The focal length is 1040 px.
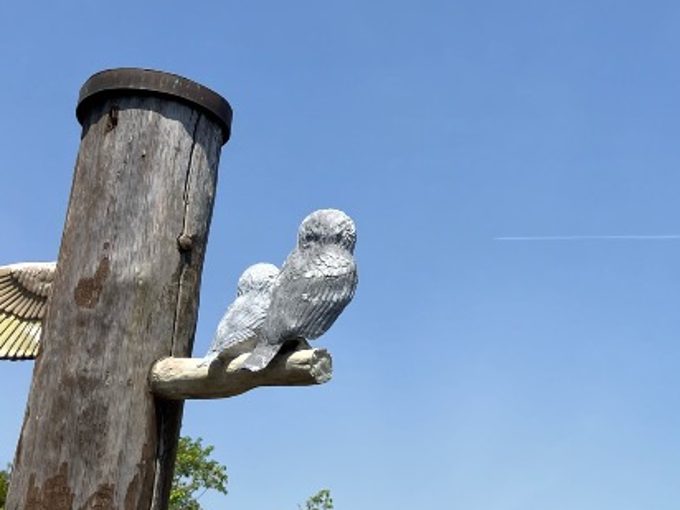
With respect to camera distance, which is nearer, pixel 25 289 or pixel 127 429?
pixel 127 429

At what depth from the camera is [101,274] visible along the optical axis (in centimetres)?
274

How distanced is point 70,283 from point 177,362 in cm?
36

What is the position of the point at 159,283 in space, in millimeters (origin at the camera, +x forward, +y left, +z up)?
(2756, 460, -69)

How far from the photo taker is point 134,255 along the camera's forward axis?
274 centimetres

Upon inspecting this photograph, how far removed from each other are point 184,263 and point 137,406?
0.40 m

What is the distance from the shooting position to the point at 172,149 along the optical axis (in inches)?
112

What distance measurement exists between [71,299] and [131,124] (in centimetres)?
49

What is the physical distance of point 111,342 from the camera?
269 cm

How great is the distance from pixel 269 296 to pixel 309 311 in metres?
0.16

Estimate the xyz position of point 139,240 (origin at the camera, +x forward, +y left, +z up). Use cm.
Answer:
(276, 51, 4)

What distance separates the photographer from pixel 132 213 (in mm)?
2779

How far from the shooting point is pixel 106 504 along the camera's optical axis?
100 inches

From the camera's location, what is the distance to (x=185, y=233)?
2.82 m

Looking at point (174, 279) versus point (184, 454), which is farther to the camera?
point (184, 454)

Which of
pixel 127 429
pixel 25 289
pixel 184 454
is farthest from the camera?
pixel 184 454

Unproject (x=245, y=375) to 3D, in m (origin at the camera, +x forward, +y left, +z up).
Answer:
(2.60, 0.23, -0.29)

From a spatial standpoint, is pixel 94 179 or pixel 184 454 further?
pixel 184 454

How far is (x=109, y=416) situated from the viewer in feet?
8.60

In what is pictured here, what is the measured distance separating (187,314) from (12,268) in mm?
614

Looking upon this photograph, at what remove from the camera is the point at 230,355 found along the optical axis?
261 centimetres

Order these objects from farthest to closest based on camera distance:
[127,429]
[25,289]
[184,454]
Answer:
[184,454], [25,289], [127,429]

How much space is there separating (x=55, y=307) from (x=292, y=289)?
2.15 feet
